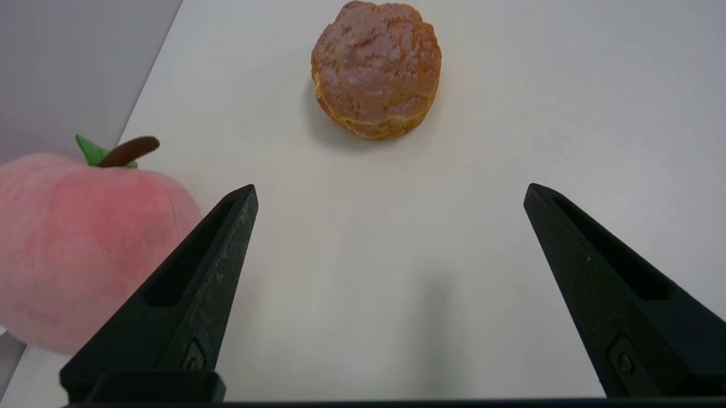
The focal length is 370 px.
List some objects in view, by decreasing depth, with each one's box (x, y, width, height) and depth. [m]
- brown bread bun: [311, 1, 130, 139]; 0.180 m
- pink peach plush toy: [0, 136, 201, 218]; 0.166 m

